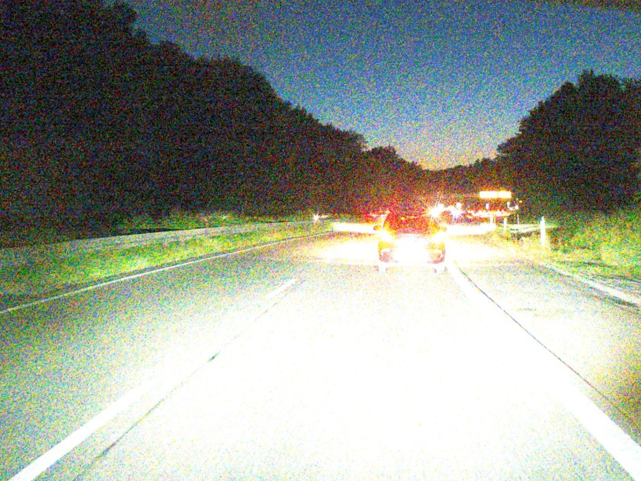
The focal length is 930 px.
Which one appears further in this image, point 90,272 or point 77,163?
point 77,163

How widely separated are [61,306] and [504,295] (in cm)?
785

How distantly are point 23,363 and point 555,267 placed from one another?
742 inches

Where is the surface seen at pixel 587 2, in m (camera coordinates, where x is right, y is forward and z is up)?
(5.74, 19.42, 4.89)

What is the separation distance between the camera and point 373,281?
65.4ft

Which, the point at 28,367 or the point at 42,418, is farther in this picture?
the point at 28,367

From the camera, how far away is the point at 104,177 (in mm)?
76280

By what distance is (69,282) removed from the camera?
1839 cm

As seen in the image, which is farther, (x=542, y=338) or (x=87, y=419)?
(x=542, y=338)

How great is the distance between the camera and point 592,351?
33.7ft

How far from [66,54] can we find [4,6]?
5084 mm

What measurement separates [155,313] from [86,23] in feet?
217

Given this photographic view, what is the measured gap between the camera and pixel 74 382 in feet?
27.4

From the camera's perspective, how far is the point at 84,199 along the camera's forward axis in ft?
261

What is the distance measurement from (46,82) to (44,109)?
203cm

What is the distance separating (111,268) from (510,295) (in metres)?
9.05

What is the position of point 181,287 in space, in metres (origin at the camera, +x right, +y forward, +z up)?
(-2.67, 18.27, -0.86)

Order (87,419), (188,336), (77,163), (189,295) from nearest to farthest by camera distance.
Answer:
(87,419)
(188,336)
(189,295)
(77,163)

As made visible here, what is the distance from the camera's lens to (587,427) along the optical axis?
21.7 ft

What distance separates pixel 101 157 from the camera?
6671 cm

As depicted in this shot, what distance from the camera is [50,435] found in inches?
254

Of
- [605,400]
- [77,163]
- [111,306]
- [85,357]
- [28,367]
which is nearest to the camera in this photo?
[605,400]

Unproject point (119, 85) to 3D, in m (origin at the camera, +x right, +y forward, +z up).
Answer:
(-14.58, 68.61, 10.74)
